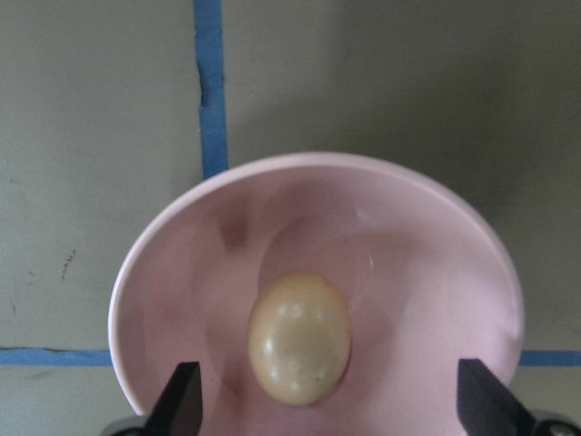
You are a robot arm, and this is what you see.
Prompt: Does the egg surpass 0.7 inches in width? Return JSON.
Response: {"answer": true}

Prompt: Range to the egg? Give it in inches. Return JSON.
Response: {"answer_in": 6.6}

